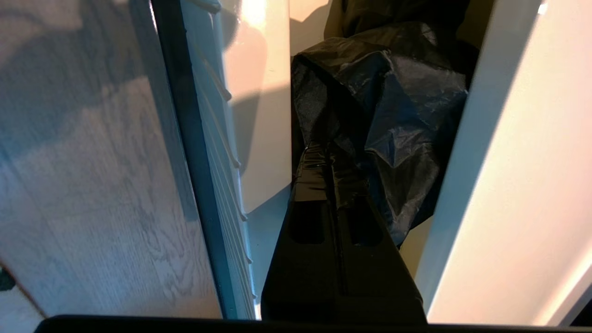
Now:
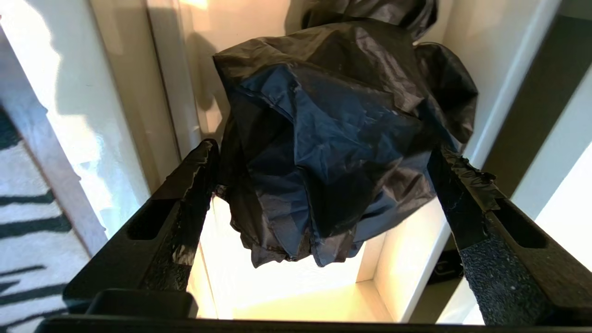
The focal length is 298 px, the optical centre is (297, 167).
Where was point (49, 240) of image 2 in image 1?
out of view
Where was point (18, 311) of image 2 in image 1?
out of view
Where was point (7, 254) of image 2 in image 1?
out of view
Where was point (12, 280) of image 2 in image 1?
out of view
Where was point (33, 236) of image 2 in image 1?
out of view
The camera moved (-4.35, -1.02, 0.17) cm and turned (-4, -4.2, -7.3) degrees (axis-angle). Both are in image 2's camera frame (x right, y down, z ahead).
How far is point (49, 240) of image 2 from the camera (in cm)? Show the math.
Match in image 1: out of view, so can't triangulate
Depth: about 55.3 cm
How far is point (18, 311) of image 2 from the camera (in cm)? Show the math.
Match in image 1: out of view, so can't triangulate
Depth: about 62.6 cm
